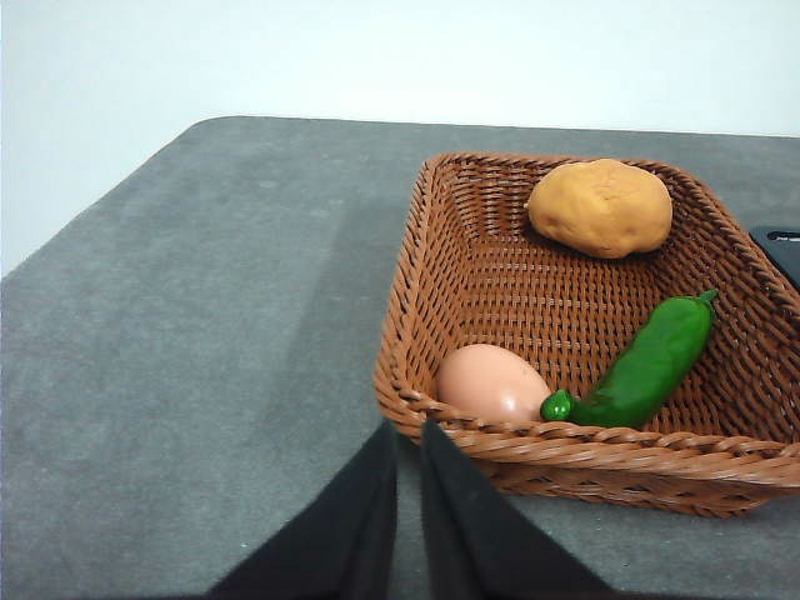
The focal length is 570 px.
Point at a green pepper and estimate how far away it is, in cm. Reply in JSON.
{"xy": [644, 361], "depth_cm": 27.0}
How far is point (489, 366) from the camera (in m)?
0.247
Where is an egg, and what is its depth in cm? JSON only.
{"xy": [493, 380], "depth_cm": 24.1}
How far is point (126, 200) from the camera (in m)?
0.494
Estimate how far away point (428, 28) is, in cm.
65.6
